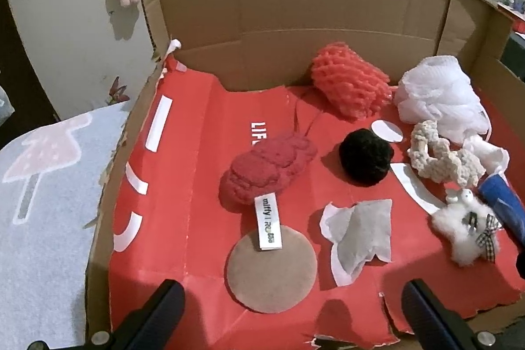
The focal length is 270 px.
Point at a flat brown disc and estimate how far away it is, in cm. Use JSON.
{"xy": [272, 272], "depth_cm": 15.1}
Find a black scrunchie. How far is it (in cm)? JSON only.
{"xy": [365, 157], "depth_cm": 17.8}
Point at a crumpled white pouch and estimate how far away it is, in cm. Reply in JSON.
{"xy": [360, 239], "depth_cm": 15.6}
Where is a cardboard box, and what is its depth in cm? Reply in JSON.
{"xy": [336, 10], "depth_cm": 20.1}
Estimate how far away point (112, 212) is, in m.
0.118
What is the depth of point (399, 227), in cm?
17.8
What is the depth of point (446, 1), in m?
0.183
